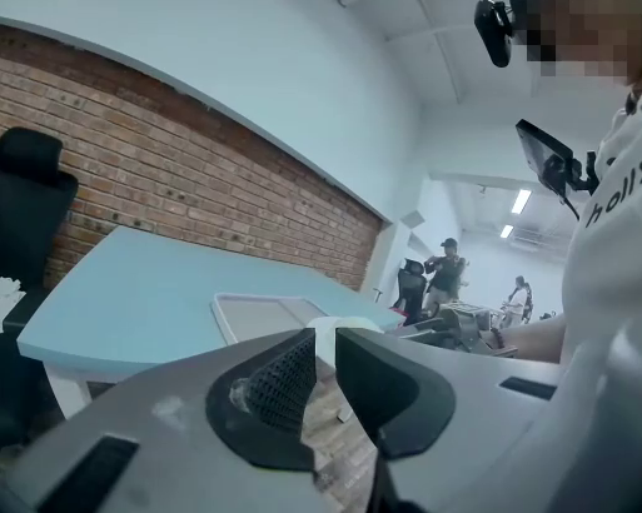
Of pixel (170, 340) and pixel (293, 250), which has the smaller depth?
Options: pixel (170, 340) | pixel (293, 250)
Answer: pixel (170, 340)
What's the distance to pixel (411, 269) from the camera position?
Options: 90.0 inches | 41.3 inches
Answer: 90.0 inches
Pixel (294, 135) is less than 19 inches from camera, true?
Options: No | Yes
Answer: No
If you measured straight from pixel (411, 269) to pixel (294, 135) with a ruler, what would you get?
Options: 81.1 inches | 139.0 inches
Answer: 81.1 inches
